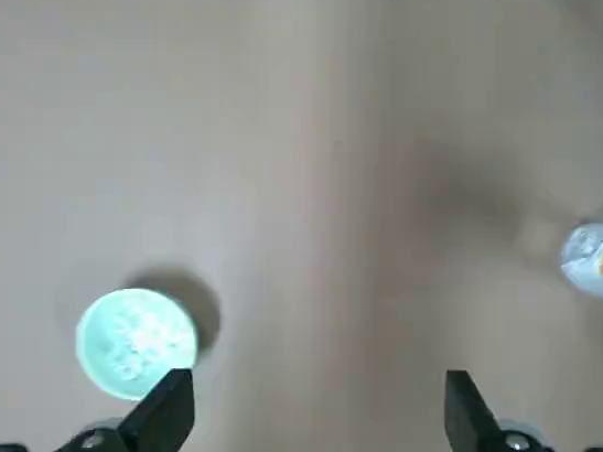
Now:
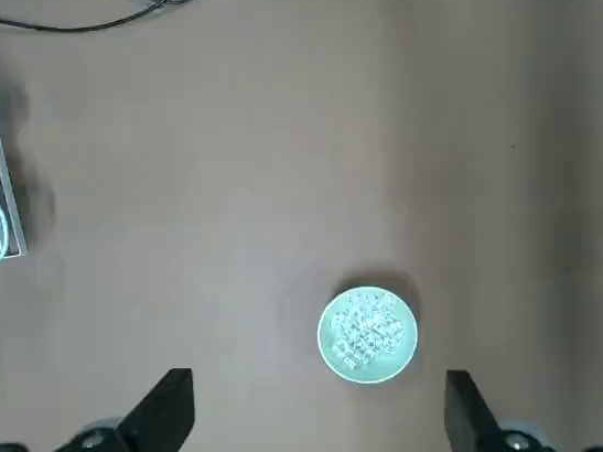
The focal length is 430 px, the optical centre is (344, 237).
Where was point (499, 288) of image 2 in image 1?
[309, 303]
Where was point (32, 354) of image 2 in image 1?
out of view
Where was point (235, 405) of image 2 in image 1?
out of view
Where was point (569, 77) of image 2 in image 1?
[403, 69]
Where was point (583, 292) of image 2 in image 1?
[404, 315]
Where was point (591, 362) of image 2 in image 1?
[408, 393]
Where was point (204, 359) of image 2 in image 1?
out of view
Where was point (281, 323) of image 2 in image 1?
[54, 323]
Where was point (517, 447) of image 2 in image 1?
on the gripper
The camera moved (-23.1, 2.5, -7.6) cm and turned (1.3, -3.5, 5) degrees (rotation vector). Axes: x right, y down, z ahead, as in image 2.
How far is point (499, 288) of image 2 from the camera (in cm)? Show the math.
Same point in image 1: (309, 303)
Lens distortion: small
Corrected for the turn = (309, 303) rotated by (-1.3, 3.5, -5) degrees = (342, 314)
Shift in x = 342 − 499 = -157 px
Pixels from centre = 342 − 344 = -2 px
Depth = (focal length × move right − pixels from centre × move ahead) / shift = (430 × (-23.1) − (-2) × (-7.6)) / (-157) = (-9933 − 15.2) / (-157) = -9948.2 / (-157) = 63.4 cm
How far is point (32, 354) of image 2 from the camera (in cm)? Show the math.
Same point in image 1: out of view, so can't triangulate
Depth by eye ≈ 64.1 cm
